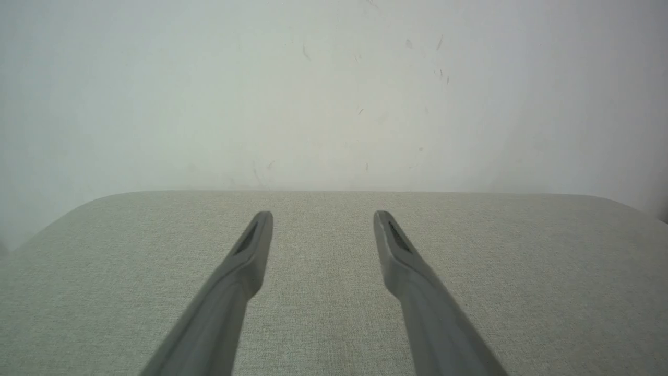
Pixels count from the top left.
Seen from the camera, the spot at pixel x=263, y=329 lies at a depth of 0.216 meters.
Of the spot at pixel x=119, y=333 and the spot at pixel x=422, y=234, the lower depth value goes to the spot at pixel x=119, y=333.
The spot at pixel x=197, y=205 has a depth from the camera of 0.403 meters.
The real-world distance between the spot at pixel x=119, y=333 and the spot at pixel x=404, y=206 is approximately 0.378 meters.
